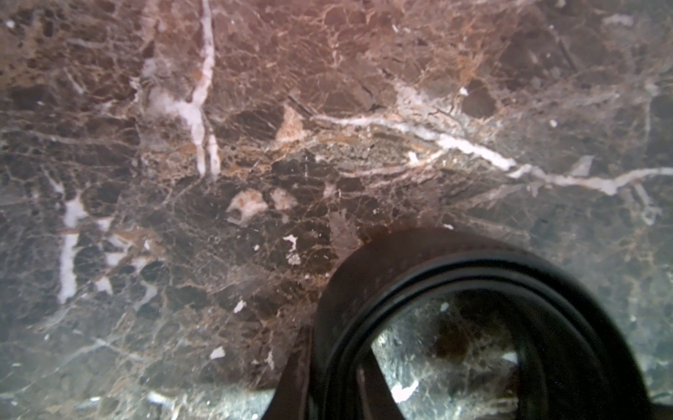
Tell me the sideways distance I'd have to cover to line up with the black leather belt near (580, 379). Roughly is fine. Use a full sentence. The left/right gap between the gripper fingers and the black leather belt near (580, 379) measures 9 cm to the right.
